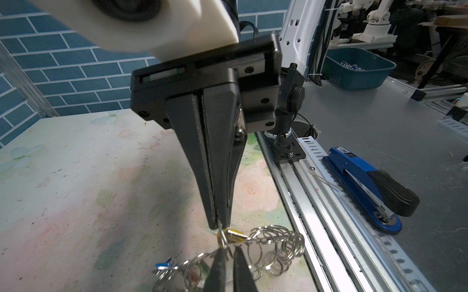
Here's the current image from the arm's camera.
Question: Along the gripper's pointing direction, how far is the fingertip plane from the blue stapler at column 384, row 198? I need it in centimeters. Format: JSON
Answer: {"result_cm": 12.2}

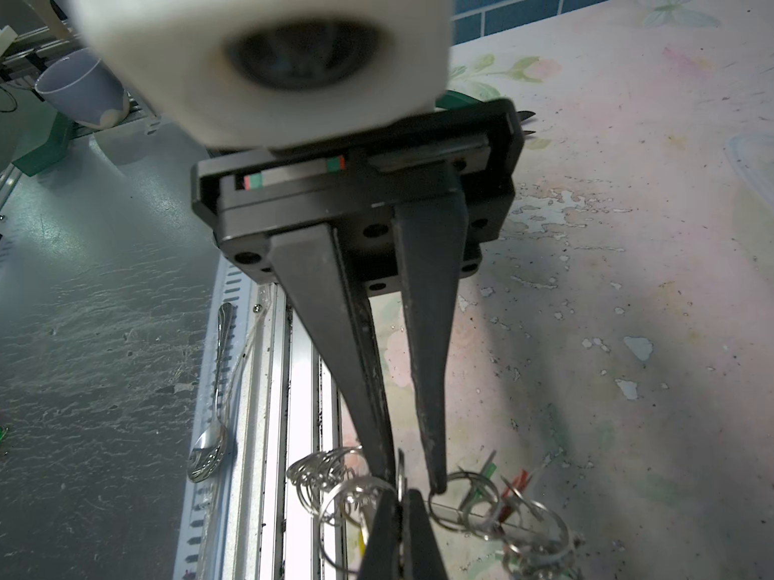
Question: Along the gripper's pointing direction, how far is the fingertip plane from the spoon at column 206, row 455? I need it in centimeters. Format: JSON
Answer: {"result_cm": 14.0}

